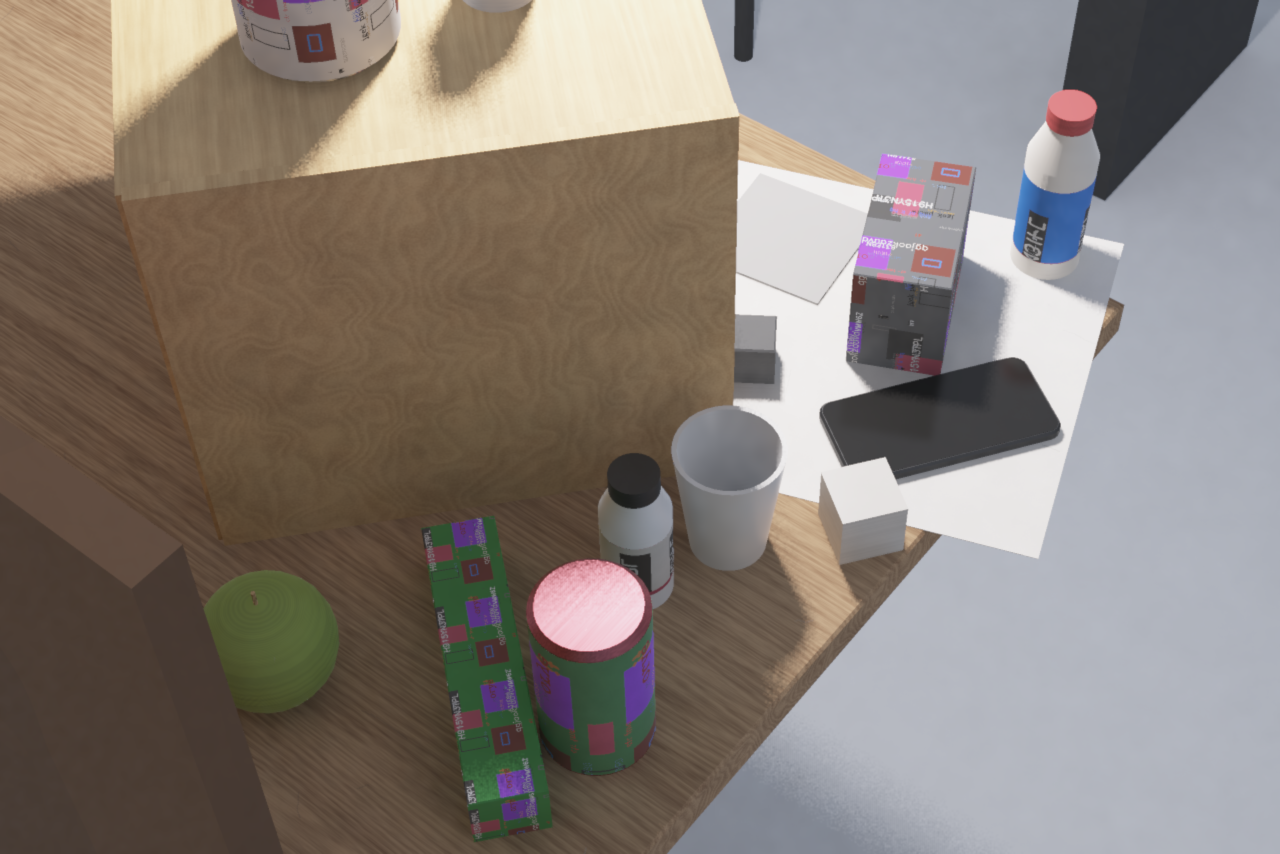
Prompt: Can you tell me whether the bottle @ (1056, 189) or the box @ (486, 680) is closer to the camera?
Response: box

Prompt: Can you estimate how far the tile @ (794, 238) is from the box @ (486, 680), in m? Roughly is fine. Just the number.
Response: 0.4

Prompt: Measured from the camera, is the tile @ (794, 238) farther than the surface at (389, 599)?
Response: yes

